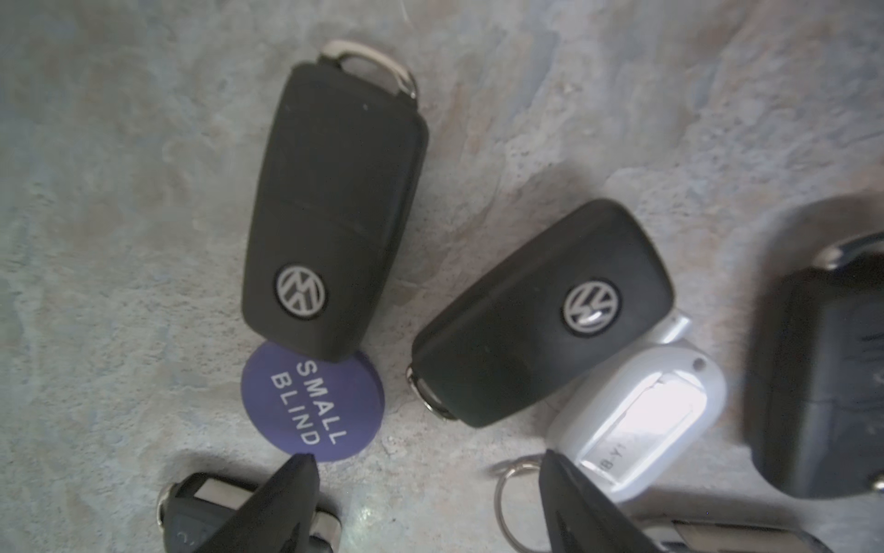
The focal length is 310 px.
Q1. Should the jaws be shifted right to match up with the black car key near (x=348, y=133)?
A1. No

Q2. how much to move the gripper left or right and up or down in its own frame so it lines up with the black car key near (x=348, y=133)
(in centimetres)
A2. 1.7cm left and 8.6cm up

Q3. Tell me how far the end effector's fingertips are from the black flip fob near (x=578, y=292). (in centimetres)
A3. Roughly 6.5cm

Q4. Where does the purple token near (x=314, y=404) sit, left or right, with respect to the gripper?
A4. Left

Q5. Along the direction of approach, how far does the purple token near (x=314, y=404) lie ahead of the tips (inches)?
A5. Roughly 0.4in

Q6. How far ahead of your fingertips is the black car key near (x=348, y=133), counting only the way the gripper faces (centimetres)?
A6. Roughly 0.7cm

